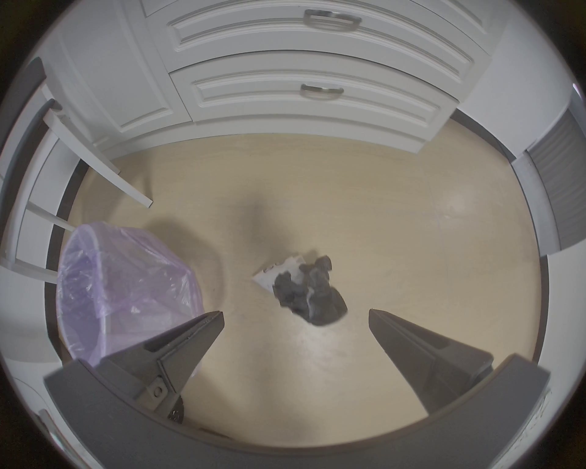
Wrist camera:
Operator: What's the camera's distance to the spot at <323, 315>? (Unit: inches)
Robot: approx. 6.9 inches
Operator: At what distance from the camera does the spot at <288, 182> appear? (Unit: inches)
Robot: approx. 16.3 inches
Operator: At what distance from the camera does the spot at <317, 218> appear? (Unit: inches)
Robot: approx. 15.1 inches
Operator: Give the depth of the spot at <265, 261> relative to the camera. (Unit: inches)
Robot: approx. 13.9 inches
Operator: depth from camera for the spot at <423, 273>
(Unit: inches)
Robot: approx. 13.6 inches
